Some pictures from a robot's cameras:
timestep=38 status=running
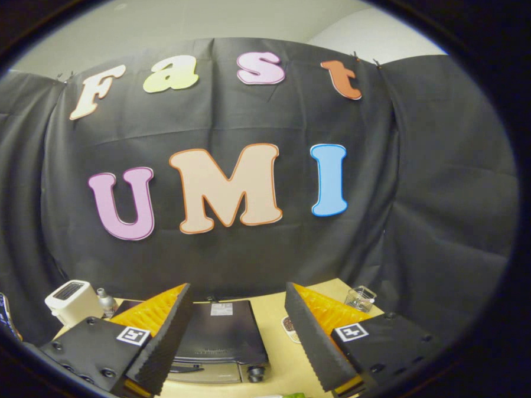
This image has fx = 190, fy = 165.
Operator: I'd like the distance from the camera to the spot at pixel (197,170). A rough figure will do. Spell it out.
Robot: Five hundred ninety-four millimetres
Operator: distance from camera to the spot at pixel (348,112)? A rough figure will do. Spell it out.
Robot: Seven hundred twenty-four millimetres
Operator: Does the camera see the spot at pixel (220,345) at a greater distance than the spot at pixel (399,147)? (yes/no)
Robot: No
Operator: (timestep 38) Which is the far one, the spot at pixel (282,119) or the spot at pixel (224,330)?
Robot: The spot at pixel (282,119)
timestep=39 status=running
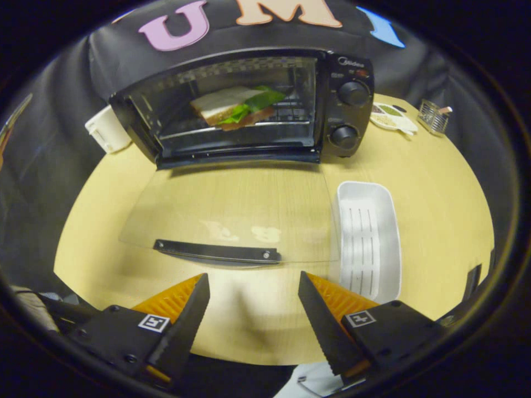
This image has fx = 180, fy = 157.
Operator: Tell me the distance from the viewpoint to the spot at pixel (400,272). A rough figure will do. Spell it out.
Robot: One hundred twenty-two millimetres
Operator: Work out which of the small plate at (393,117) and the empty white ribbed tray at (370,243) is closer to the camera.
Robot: The empty white ribbed tray
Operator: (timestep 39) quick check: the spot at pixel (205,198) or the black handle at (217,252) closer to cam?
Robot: The black handle at (217,252)
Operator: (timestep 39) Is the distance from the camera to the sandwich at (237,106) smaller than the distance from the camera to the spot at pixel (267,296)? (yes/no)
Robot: No
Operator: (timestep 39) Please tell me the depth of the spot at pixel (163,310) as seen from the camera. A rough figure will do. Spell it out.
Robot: Seventy-two millimetres
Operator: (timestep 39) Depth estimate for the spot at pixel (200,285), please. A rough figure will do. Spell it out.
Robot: One hundred sixteen millimetres
